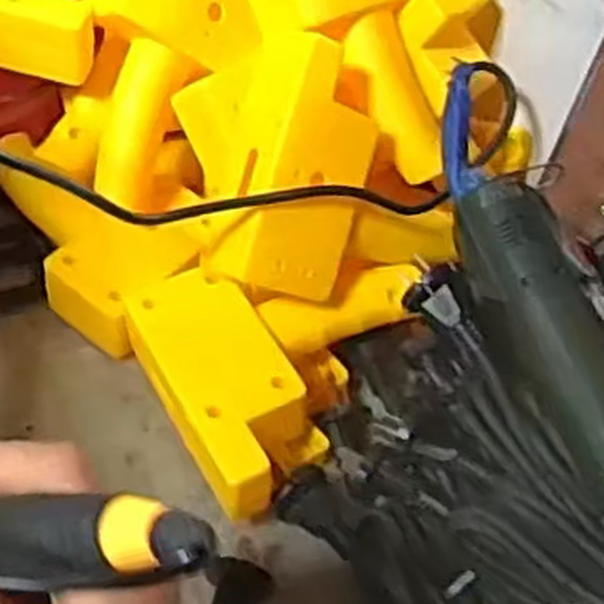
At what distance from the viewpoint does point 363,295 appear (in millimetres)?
558

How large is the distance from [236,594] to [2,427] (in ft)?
0.541

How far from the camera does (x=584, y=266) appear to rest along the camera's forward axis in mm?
510

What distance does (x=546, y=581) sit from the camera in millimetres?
465

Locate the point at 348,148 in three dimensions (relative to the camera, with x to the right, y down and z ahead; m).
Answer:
(0.024, -0.080, 0.523)

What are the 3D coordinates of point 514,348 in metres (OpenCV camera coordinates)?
(0.105, 0.023, 0.506)

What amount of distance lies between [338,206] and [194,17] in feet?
0.465

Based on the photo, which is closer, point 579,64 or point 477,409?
point 477,409

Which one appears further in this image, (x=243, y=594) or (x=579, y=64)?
(x=579, y=64)

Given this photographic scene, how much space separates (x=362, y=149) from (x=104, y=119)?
0.153 metres

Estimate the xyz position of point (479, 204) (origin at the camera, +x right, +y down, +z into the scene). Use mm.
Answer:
(90, -49, 515)

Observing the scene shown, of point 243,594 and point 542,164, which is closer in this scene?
point 243,594

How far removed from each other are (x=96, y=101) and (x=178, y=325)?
0.149 metres

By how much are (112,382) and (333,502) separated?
147mm

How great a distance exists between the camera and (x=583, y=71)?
1.827 ft

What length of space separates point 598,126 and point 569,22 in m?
0.063

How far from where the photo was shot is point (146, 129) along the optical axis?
1.853 ft

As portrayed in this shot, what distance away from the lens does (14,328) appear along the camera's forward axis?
58.2cm

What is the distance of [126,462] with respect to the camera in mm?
542

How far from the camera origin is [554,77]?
0.576m

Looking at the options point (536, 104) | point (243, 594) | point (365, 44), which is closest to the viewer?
point (243, 594)

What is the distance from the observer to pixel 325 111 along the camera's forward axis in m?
0.506

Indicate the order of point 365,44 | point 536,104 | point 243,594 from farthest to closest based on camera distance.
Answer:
1. point 536,104
2. point 365,44
3. point 243,594
